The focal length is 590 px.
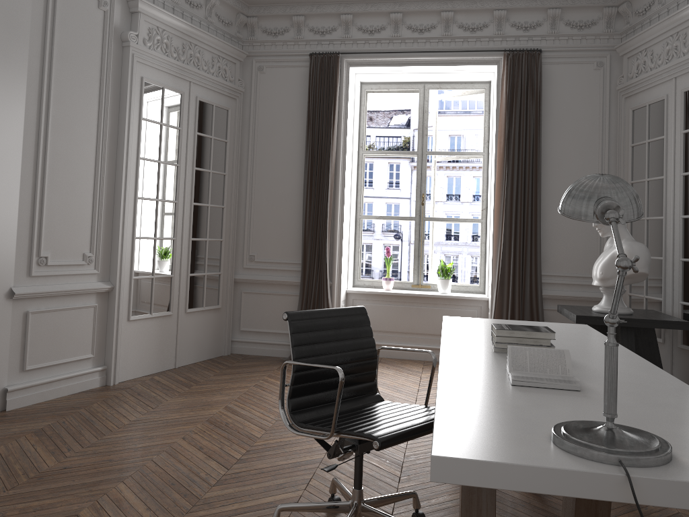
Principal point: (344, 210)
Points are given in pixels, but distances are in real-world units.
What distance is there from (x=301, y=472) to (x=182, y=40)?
3.91 meters

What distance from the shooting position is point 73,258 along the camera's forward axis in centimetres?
445

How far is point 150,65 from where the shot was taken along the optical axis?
5043 millimetres

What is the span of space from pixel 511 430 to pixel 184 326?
4414 millimetres

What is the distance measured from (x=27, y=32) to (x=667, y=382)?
14.1 ft

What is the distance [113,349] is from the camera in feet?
15.5

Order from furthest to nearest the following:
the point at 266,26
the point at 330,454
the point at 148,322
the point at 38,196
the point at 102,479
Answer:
the point at 266,26
the point at 148,322
the point at 38,196
the point at 102,479
the point at 330,454

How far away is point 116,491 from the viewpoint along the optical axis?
2809 millimetres

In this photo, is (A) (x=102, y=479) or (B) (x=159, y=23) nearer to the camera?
(A) (x=102, y=479)

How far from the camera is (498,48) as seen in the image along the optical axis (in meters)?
5.88

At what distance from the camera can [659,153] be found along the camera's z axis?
4963 millimetres

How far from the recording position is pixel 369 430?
2.11m

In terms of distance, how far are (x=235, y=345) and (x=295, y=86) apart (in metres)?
2.77

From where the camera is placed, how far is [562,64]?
578cm

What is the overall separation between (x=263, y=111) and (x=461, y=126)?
4155mm

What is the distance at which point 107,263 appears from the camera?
15.6ft

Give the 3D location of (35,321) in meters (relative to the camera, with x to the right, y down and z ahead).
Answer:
(-2.16, 0.78, 4.17)

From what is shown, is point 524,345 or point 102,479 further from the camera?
point 102,479

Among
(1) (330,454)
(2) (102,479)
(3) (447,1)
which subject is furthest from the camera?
(3) (447,1)

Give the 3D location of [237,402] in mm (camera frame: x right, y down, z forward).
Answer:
(-790, 1413, 4378)

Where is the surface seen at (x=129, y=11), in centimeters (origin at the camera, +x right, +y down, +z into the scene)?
(-178, -164, 491)

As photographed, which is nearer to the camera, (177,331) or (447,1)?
(177,331)

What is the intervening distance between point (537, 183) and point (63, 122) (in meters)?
4.10
